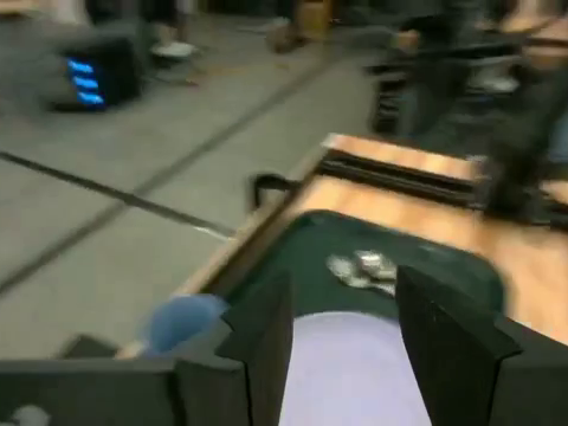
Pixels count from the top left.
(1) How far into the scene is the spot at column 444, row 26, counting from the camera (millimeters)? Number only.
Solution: 395
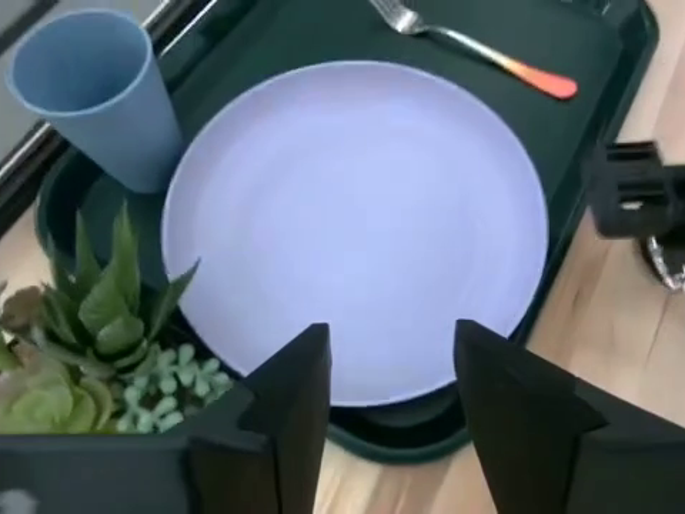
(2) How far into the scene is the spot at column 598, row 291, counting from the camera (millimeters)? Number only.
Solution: 313
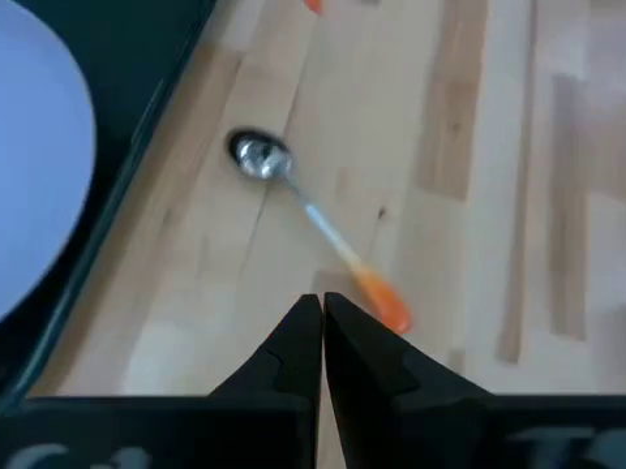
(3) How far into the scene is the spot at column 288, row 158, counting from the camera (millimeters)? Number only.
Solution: 280
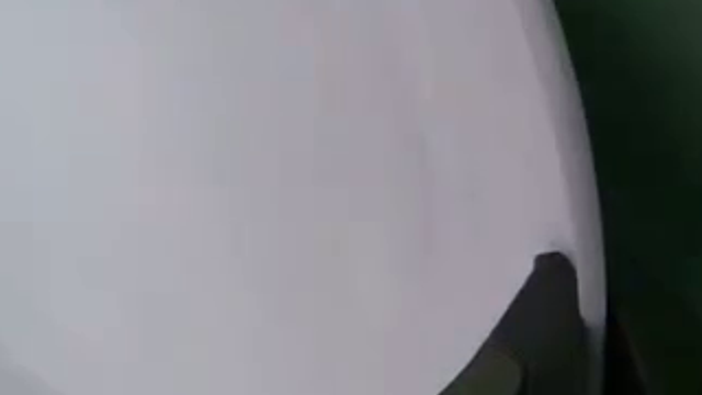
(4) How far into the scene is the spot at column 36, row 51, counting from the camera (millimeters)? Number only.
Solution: 181
